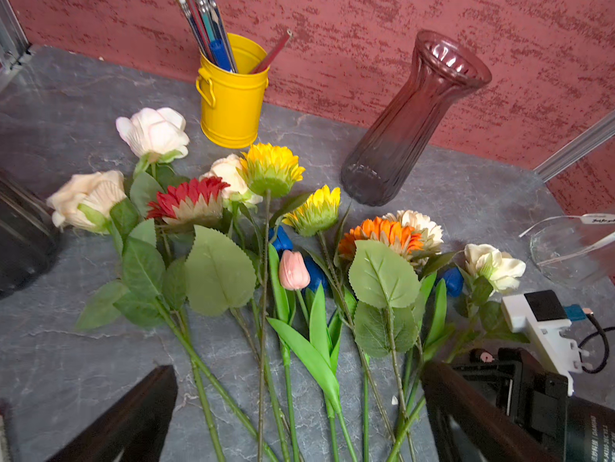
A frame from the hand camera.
To move the cream rose seen at column 83, row 201 toward the middle of the image, do I slide it right or left? Answer: Right.
Swinging the camera left or right would put the cream rose seen at column 83, row 201 farther from the centre of view. Which is it? Answer: Right.
